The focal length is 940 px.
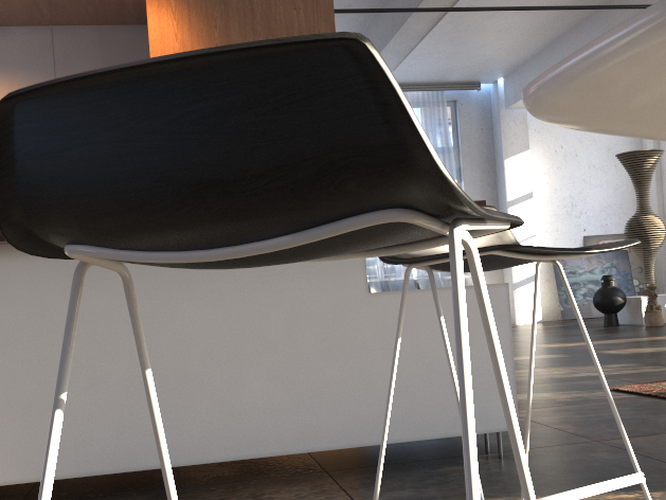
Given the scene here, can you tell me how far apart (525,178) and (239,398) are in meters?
12.5

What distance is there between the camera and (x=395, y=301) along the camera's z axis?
3.41m

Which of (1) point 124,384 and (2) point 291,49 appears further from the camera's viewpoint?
(1) point 124,384

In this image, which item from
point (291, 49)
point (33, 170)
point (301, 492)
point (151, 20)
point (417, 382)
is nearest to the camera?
point (291, 49)

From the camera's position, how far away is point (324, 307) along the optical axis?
336 cm

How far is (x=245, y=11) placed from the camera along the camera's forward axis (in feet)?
18.1

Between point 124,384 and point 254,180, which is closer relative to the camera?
point 254,180

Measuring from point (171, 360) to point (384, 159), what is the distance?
272 cm

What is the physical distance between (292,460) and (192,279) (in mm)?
978

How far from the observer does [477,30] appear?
12209mm

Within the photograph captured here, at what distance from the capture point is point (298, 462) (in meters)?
3.75

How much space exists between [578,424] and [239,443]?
169 centimetres

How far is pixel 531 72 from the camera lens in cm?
1395

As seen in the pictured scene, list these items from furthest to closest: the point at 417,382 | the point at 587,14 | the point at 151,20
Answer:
the point at 587,14, the point at 151,20, the point at 417,382

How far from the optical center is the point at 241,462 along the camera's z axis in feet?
12.7

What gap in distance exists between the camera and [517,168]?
1519cm

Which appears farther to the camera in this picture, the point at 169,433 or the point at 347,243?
the point at 169,433

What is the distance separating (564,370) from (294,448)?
12.8 ft

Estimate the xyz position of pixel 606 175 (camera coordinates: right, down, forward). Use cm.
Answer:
(465, -127, 1586)

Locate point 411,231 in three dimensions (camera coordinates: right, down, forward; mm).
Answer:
(62, -15, 741)

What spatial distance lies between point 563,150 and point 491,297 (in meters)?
12.9

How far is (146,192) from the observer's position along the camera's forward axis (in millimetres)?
696

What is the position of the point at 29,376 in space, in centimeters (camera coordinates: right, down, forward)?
(-102, 43, 318)
